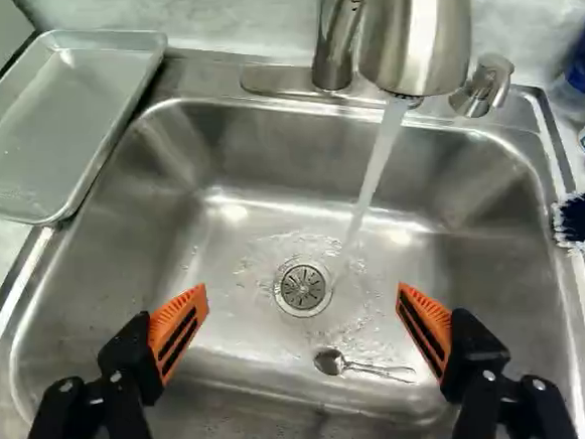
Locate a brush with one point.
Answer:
(583,217)

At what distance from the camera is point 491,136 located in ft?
0.99

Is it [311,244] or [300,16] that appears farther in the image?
[311,244]

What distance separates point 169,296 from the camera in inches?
16.80

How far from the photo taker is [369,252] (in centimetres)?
44.6

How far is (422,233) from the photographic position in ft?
1.45

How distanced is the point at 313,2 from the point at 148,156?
31.2cm

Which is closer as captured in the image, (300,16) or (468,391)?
(468,391)

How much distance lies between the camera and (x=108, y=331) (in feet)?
1.01

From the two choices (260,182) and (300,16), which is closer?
(300,16)

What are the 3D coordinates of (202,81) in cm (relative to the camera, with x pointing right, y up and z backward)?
(-13.0, 20.2, -36.4)

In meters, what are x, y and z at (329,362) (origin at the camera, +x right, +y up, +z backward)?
(0.063, -0.242, -0.386)

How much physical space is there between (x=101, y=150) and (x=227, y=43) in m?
0.25

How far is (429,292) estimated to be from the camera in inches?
15.88

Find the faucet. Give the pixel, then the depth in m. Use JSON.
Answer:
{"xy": [417, 34], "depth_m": 0.105}

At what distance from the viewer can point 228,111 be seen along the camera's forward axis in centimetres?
35.5

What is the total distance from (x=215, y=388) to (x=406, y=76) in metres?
0.46

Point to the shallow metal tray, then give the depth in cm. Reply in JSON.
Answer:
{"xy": [64, 129], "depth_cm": 33.4}

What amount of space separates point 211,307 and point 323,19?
0.45 meters

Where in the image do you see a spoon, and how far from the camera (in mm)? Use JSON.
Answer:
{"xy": [331, 361], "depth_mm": 386}

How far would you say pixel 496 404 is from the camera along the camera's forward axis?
0.274 ft
